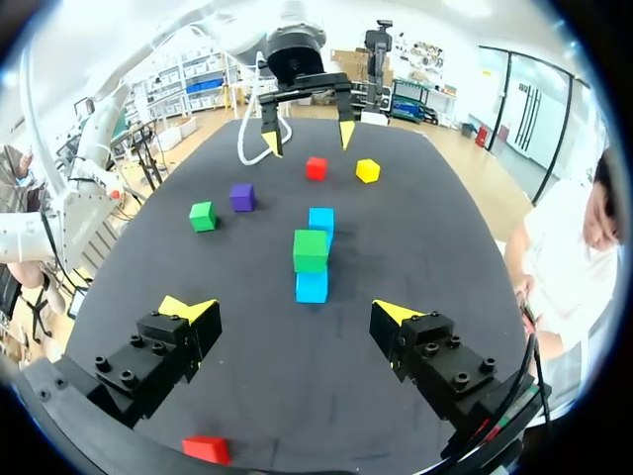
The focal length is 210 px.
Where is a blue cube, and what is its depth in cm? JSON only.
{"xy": [311, 289], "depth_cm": 19.2}
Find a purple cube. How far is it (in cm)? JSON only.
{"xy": [242, 192], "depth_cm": 29.2}
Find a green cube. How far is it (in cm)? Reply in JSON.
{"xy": [311, 241], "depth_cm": 19.1}
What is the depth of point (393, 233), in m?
0.277
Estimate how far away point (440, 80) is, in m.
2.886
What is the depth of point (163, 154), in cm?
227.7
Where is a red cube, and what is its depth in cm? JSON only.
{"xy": [317, 165], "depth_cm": 34.4}
